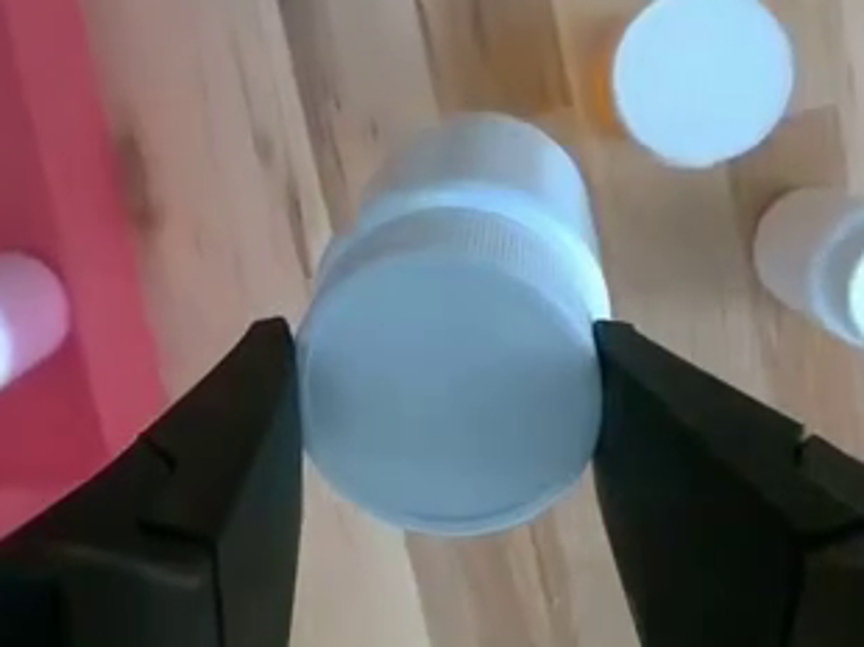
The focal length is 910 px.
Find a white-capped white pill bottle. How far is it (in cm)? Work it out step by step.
Pixel: (455, 355)
Edges: (302, 323), (592, 323)
Size in the image = 592 - 302 = 290 px
Real size: about 3.1 cm
Depth = focal length * real size / size in the image = 910 * 3.1 / 290 = 9.7 cm
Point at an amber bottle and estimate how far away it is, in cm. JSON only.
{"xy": [706, 76], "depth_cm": 22.9}
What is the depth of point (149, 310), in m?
0.316
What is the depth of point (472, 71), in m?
0.298
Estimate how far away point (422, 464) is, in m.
0.102
